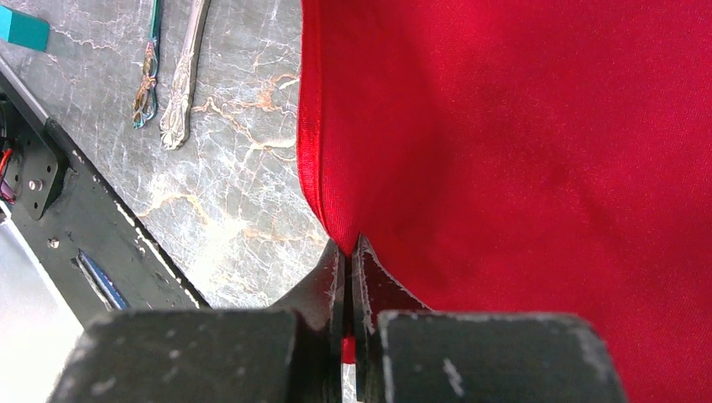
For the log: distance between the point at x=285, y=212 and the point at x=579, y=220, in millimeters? 147 mm.
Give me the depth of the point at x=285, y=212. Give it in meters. 0.213 m.
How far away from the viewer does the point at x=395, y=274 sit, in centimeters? 15.3 cm.
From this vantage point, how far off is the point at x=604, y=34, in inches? 5.4 in.
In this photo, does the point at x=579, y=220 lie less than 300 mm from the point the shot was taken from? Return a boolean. True
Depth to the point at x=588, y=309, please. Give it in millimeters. 143 mm.
